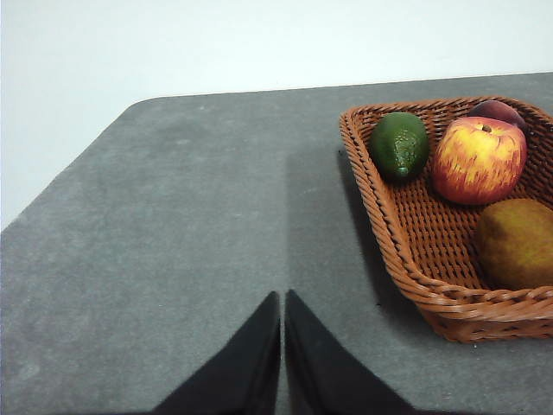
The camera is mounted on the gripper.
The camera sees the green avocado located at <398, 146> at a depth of 0.355 metres.
